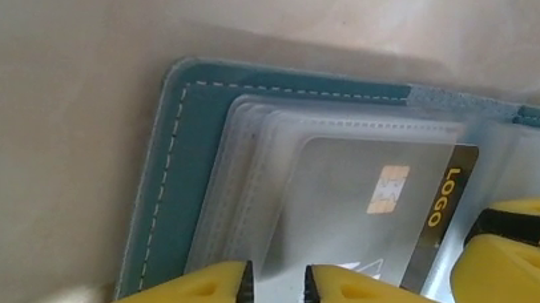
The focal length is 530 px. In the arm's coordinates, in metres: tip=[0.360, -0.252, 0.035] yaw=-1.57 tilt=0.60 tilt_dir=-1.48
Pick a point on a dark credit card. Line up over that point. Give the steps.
Dark credit card: at (371, 197)
Going straight down, the gripper lands at: (263, 270)
Gap right in the image ~ 0.026 m
Gap up in the image ~ 0.007 m
Image right, in the arm's axes = (cos(yaw), sin(yaw)) = (cos(-1.57), sin(-1.57)) = (0.001, -1.000)
Image up, in the arm's axes = (-sin(yaw), cos(yaw)) = (1.000, 0.001)
Move = gap right * image right + gap up * image up = 0.026 * (0.001, -1.000) + 0.007 * (1.000, 0.001) = (0.007, -0.026) m
Goal = tip + move = (0.360, -0.252) + (0.007, -0.026) = (0.367, -0.278) m
Distance to move = sqrt(0.007**2 + (-0.026)**2) = 0.027 m
Lined up to begin with (within 0.02 m)? 0.027 >= 0.02, so no
